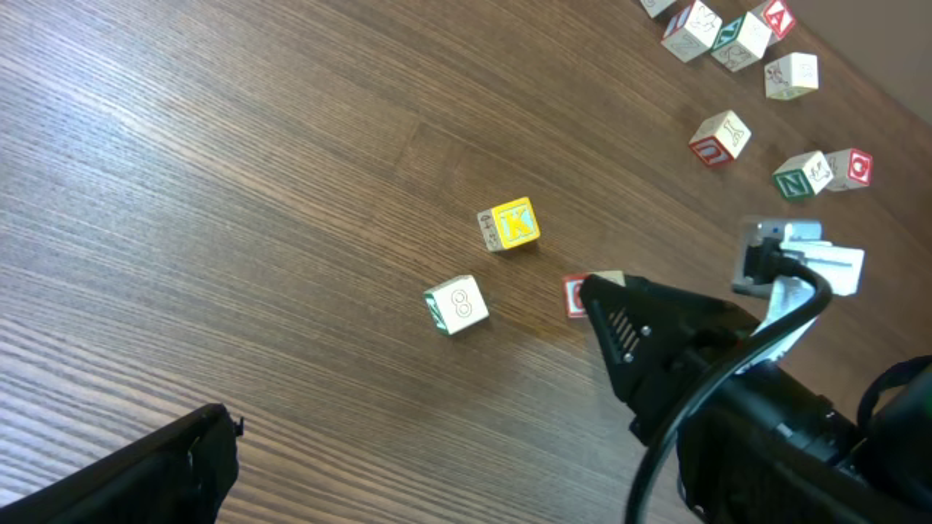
(1) Between the yellow cube located at (506, 220) and the baseball cube located at (720, 139), which object is the farther one from the gripper's fingertips?
Solution: the baseball cube
(2) What horizontal direction, left or right, takes the pale cube located at (455, 299) to the baseball cube located at (720, 139) in this picture?
Solution: right
(3) From the yellow cube located at (506, 220), is the pale cube located at (455, 299) down or up in the frame?
Solution: down
